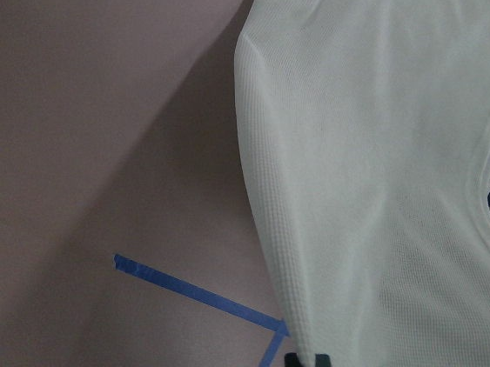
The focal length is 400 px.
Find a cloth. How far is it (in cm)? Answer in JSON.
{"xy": [387, 66], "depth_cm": 38.8}
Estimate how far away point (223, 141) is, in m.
0.331
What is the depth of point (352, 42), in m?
0.369
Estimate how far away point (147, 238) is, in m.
0.311
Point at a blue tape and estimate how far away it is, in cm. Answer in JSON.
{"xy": [128, 266], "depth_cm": 30.6}
